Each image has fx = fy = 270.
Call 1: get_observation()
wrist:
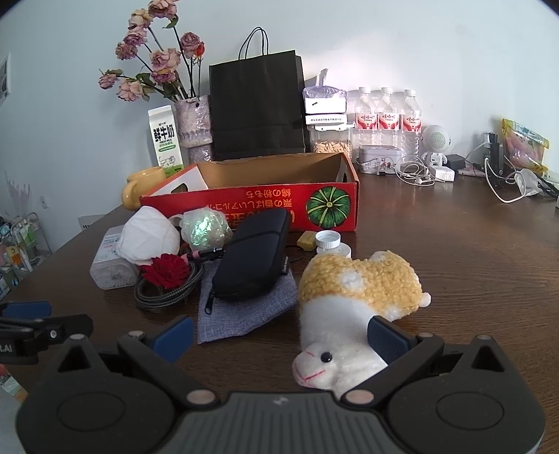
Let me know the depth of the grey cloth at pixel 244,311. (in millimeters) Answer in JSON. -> {"value_mm": 233}
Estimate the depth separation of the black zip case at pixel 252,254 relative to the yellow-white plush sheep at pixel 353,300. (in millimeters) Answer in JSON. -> {"value_mm": 92}
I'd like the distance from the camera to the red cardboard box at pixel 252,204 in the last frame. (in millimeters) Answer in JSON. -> {"value_mm": 366}
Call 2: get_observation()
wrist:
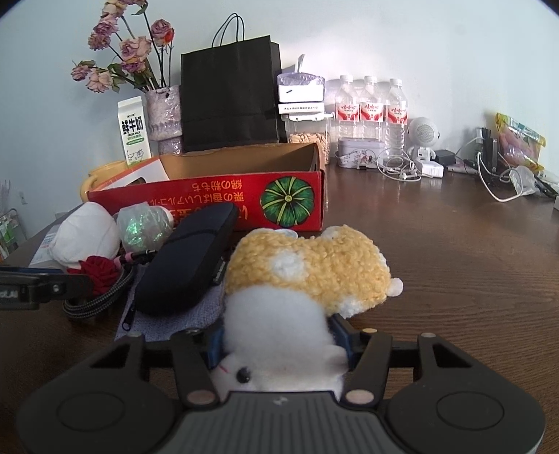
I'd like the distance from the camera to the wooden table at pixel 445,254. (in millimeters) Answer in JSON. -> {"value_mm": 255}
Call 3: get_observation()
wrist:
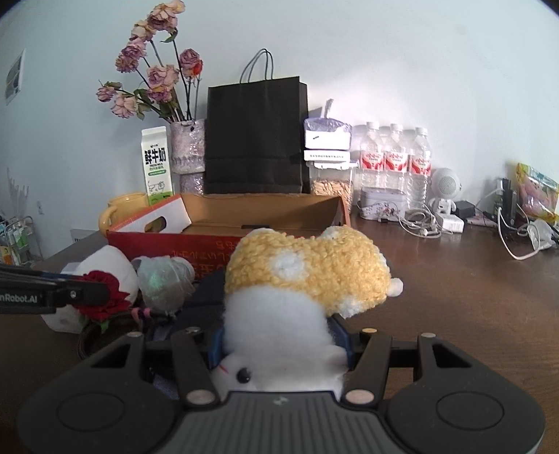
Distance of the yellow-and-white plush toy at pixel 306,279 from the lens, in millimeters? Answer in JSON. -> {"value_mm": 125}
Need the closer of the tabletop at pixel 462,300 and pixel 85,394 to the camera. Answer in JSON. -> {"value": "pixel 85,394"}
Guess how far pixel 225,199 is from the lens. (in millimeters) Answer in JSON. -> {"value_mm": 525}
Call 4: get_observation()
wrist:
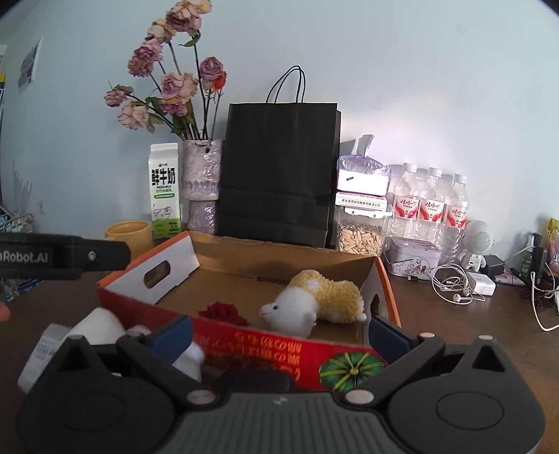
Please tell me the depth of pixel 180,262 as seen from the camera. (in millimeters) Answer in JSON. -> {"value_mm": 429}
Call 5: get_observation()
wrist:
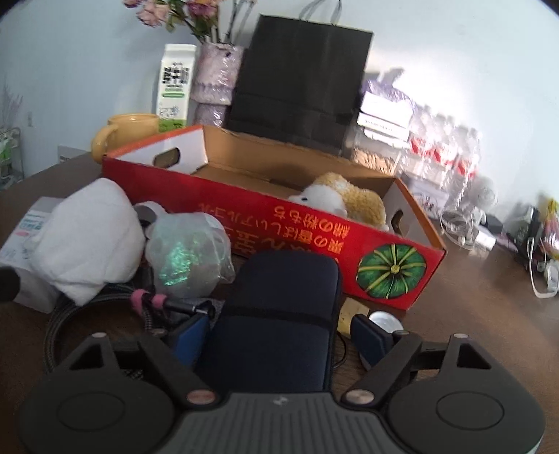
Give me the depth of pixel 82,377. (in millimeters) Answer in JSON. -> {"value_mm": 49}
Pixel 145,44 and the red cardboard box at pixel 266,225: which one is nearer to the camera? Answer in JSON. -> {"value": "red cardboard box at pixel 266,225"}
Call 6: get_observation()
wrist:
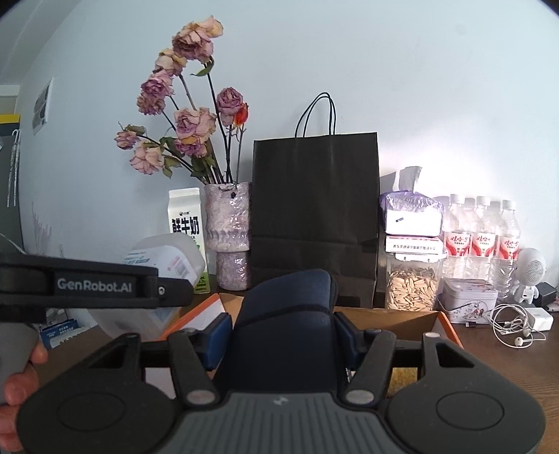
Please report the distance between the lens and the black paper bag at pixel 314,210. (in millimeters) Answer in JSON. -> {"value_mm": 504}
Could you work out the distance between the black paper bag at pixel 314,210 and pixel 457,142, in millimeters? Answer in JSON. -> {"value_mm": 348}
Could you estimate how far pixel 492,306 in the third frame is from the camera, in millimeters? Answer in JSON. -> {"value_mm": 257}
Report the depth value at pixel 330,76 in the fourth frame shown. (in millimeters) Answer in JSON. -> {"value_mm": 576}
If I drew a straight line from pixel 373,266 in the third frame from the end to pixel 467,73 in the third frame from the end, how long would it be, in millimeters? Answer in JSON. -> {"value_mm": 553}
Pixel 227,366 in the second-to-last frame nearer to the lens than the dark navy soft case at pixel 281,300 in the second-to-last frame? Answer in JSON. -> {"value": true}
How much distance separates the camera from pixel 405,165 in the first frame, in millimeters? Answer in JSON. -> {"value_mm": 643}
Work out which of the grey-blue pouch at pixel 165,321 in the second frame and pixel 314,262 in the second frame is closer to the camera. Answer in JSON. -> {"value": "pixel 314,262 in the second frame"}
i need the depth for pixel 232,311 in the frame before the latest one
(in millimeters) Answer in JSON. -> {"value_mm": 149}
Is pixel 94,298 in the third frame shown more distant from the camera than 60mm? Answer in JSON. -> {"value": true}
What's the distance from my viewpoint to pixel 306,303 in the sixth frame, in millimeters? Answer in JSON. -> {"value_mm": 121}
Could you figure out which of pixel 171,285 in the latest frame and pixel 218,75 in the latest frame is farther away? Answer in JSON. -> {"value": "pixel 218,75 in the latest frame"}
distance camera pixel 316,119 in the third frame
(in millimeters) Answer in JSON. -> {"value_mm": 557}
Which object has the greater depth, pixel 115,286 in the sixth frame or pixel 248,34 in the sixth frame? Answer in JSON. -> {"value": "pixel 248,34 in the sixth frame"}
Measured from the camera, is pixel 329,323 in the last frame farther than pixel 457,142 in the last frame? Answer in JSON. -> {"value": false}
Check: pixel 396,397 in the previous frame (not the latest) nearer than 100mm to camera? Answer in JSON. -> {"value": true}
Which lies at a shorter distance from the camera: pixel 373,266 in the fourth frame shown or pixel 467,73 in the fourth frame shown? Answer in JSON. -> {"value": "pixel 373,266 in the fourth frame shown"}
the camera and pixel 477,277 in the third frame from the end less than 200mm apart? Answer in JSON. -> {"value": false}
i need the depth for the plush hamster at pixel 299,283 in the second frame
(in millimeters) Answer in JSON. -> {"value_mm": 123}
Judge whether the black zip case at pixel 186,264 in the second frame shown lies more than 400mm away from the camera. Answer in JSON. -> {"value": false}
